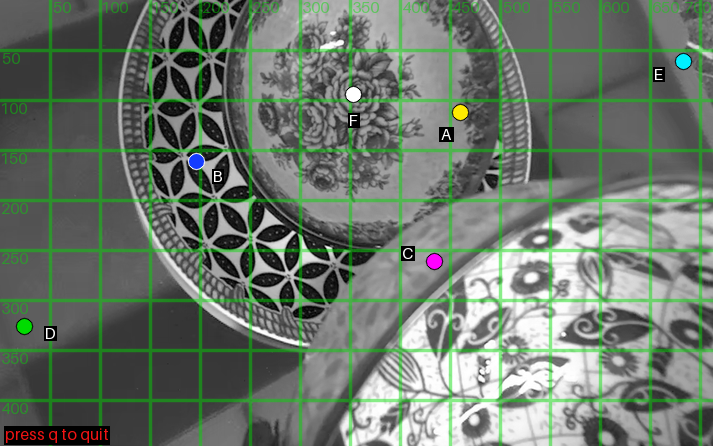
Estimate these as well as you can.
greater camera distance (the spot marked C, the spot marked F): the spot marked F
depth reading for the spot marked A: 22.4 centimeters
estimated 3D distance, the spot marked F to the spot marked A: 5.1 centimeters
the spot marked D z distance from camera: 22.8 centimeters
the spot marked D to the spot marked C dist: 23.6 centimeters
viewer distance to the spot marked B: 23.2 centimeters
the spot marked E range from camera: 25.5 centimeters
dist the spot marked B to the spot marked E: 24.3 centimeters
